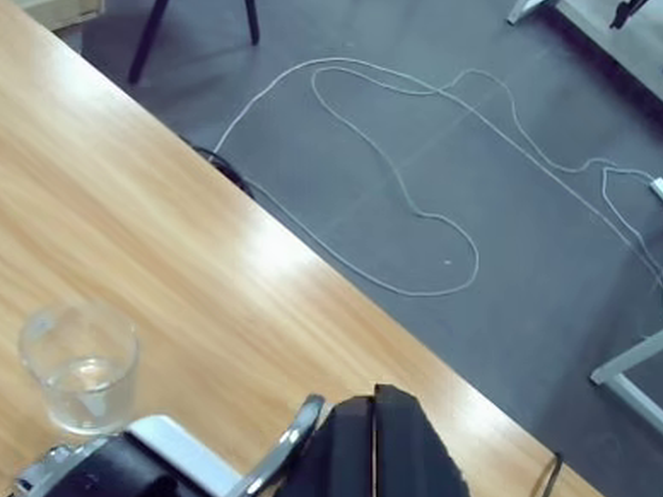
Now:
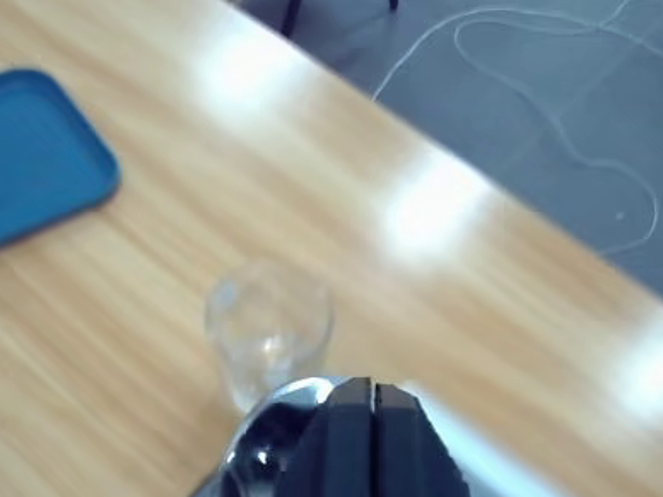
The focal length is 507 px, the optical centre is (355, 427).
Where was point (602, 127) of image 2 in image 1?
[436, 182]
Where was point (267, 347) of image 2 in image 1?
[84, 369]
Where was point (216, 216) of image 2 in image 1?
[42, 246]
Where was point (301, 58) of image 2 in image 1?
[136, 106]
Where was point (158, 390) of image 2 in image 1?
out of view
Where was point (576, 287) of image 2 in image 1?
[364, 332]
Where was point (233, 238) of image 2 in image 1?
[58, 268]
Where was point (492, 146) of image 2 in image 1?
[342, 186]
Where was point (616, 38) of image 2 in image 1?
[452, 104]
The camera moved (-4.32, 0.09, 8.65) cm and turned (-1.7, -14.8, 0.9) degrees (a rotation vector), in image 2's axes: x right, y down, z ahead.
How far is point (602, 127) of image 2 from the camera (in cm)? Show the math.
In image 1: (436, 182)
Lens distortion: small
With the camera's turn undone = (436, 182) rotated by (1.7, 14.8, -0.9) degrees = (577, 140)
Disparity in x = 577 - 602 = -25 px
Pixels from centre = 577 - 355 = 222 px
Depth = (focal length · move right - pixels from centre · move ahead) / disparity = (507 · (-4.32) - 222 · 8.65) / (-25) = (-2190.24 - 1920.3) / (-25) = -4110.54 / (-25) = 164.4 cm
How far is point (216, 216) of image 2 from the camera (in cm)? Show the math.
In image 1: (42, 246)
Lens distortion: small
With the camera's turn undone = (42, 246) rotated by (1.7, 14.8, -0.9) degrees = (196, 254)
Disparity in y = 254 - 216 = 38 px
Pixels from centre = 254 - 427 = -173 px
Depth = (focal length · move down - pixels from centre · move ahead) / disparity = (507 · 0.09 - (-173) · 8.65) / 38 = (45.63 - (-1496.45)) / 38 = 1542.08 / 38 = 40.6 cm
